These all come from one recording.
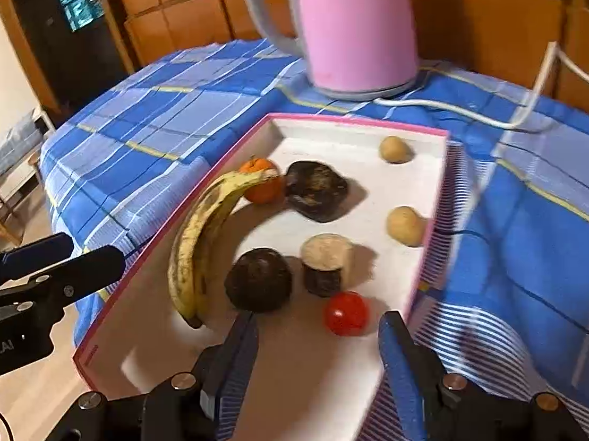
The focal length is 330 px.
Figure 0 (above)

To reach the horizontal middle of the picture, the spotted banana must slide right.
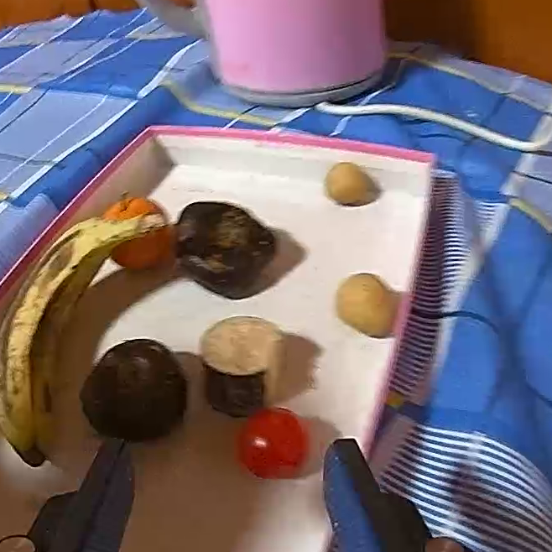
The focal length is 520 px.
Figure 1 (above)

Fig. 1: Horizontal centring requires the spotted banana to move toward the right.
